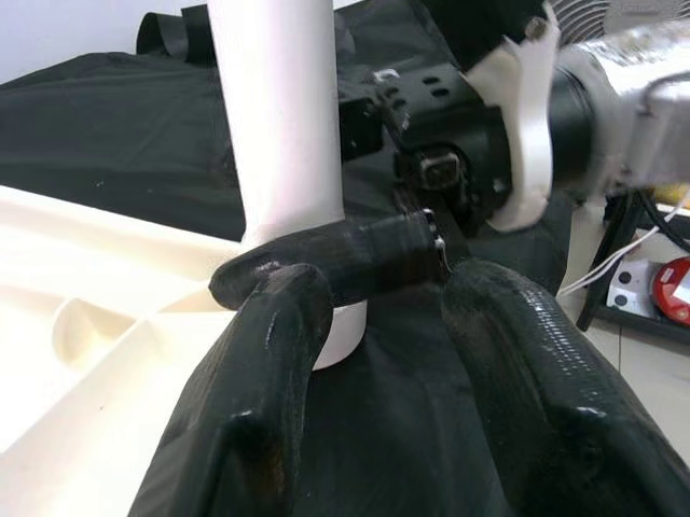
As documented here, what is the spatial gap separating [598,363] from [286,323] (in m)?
0.047

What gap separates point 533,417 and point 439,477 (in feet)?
0.378

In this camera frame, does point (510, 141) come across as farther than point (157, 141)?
No

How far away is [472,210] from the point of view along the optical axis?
147 millimetres

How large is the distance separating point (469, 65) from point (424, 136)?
0.025 m

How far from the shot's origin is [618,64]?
145mm

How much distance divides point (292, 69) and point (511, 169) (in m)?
0.076

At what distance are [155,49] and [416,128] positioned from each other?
589 millimetres

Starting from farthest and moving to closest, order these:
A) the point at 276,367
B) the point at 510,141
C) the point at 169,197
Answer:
the point at 169,197 > the point at 510,141 > the point at 276,367

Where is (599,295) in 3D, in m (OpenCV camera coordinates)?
(0.509, 0.077, 0.875)

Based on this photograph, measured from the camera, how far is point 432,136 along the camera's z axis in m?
0.138

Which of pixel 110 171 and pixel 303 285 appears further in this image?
pixel 110 171

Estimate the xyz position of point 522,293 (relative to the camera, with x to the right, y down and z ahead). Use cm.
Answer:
(2.9, 0.6, 7.3)

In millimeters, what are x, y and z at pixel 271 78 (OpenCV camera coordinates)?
(-23, -53, 128)

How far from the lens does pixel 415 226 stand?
12.3cm

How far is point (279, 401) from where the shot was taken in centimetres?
6.0

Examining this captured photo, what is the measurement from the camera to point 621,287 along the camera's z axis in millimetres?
892

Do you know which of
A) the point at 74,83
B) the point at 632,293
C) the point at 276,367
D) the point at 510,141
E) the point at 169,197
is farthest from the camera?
the point at 632,293

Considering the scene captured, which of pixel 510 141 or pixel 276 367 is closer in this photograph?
pixel 276 367

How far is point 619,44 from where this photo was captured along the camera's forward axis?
0.488ft

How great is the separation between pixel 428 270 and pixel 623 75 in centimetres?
9.5

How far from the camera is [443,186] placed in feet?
0.466

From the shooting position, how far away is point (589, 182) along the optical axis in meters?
0.163
